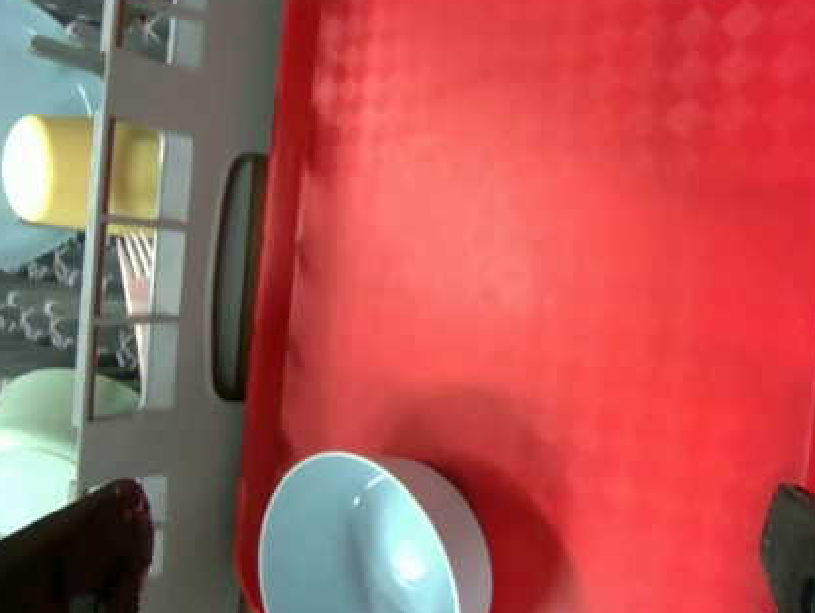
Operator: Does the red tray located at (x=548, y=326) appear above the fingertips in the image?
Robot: Yes
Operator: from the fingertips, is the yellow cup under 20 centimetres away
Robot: No
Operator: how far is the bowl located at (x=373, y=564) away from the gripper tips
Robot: 26 centimetres
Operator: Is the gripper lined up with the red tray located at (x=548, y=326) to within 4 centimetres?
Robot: No
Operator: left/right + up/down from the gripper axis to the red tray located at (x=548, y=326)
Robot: Right: 4 centimetres, down: 6 centimetres
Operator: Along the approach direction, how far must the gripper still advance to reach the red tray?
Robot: 17 centimetres
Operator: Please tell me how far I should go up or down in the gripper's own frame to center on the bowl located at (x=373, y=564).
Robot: Down: 20 centimetres
